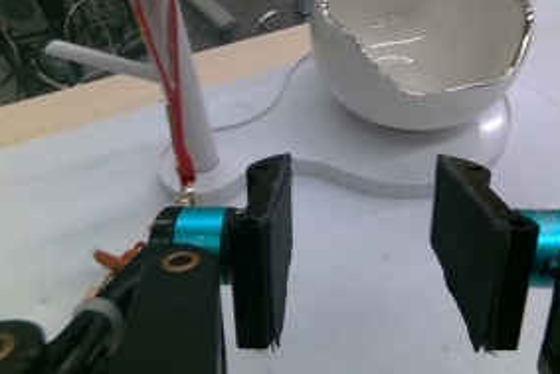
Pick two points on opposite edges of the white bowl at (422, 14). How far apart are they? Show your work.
Real size: about 12.8 cm
Edges: (311, 31), (529, 31)
Size in the image = 529 - 311 = 218 px
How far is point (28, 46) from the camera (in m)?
1.25
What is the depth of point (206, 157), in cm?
26.5
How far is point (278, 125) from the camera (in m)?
0.30
